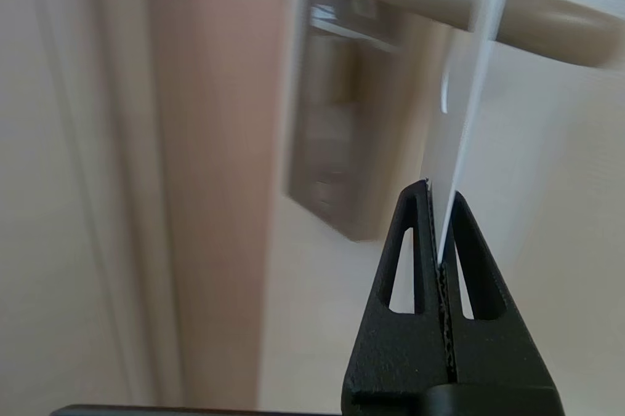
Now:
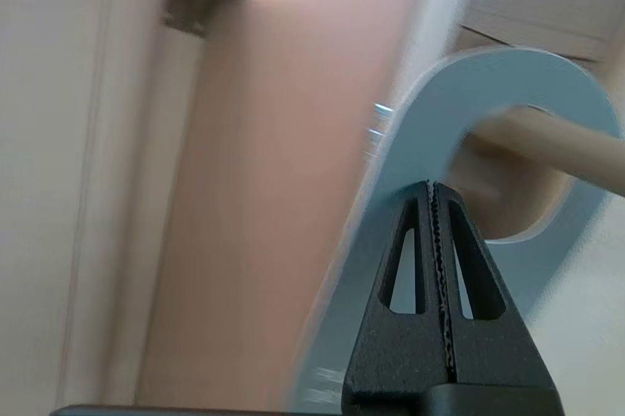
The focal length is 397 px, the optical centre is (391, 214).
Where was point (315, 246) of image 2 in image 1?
[271, 131]
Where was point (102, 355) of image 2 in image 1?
[131, 252]
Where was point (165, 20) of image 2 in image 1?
out of view
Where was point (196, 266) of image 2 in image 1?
[188, 166]
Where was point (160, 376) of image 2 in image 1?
[185, 267]
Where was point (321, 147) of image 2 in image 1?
[258, 31]
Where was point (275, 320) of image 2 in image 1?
[256, 205]
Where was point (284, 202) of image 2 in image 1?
[240, 93]
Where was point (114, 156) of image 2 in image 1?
[82, 68]
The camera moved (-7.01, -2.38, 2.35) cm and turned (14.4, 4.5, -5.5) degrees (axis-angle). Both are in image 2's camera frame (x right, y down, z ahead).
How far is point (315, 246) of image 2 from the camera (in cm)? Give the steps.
Match in image 1: (271, 131)
Lens distortion: small
Corrected for the turn = (271, 131) rotated by (-14.4, -4.5, 5.5) degrees = (243, 218)
Shift in x = 243 − 315 = -72 px
Pixels from centre = 243 − 391 = -148 px
Depth = (focal length × move right − pixels from centre × move ahead) ÷ shift = (397 × (-7.01) − (-148) × 2.35) ÷ (-72) = (-2782.97 − (-347.8)) ÷ (-72) = -2435.17 ÷ (-72) = 33.8 cm
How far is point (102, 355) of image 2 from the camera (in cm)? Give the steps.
Match in image 1: (131, 252)
Lens distortion: small
Corrected for the turn = (131, 252) rotated by (-14.4, -4.5, 5.5) degrees = (61, 332)
Shift in x = 61 − 102 = -41 px
Pixels from centre = 61 − 391 = -330 px
Depth = (focal length × move right − pixels from centre × move ahead) ÷ shift = (397 × (-7.01) − (-330) × 2.35) ÷ (-41) = (-2782.97 − (-775.5)) ÷ (-41) = -2007.47 ÷ (-41) = 49.0 cm
